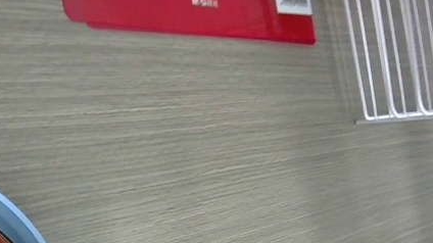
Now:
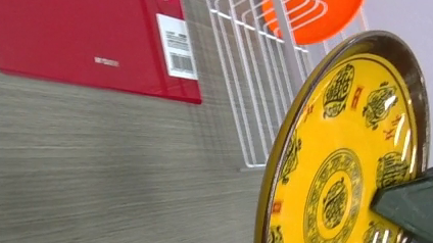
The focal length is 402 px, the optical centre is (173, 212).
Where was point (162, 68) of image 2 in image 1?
[269, 4]
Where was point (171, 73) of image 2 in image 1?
[279, 8]
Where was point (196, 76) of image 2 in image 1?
[310, 9]
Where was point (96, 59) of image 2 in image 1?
[193, 0]
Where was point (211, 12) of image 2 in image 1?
out of view
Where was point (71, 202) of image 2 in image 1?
[165, 169]
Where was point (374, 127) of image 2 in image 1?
out of view
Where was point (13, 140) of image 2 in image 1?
[104, 103]
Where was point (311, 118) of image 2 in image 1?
moved
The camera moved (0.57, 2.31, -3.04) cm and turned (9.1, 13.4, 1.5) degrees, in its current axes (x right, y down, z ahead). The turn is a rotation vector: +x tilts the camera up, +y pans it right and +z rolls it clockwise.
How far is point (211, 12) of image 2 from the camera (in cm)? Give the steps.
Same point in image 1: out of view, so can't triangulate
Depth by eye ≈ 51.1 cm
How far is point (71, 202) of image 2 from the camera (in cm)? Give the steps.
Same point in image 1: (165, 169)
Lens distortion: small
Corrected for the turn = (165, 169) rotated by (-9.1, -13.4, -1.5) degrees = (68, 234)
Disparity in y = 234 − 202 = 32 px
Pixels from centre = 234 − 212 = 22 px
Depth = (focal length × move down − pixels from centre × move ahead) / disparity = (402 × 2.31 − 22 × (-3.04)) / 32 = (928.62 − (-66.88)) / 32 = 995.5 / 32 = 31.1 cm
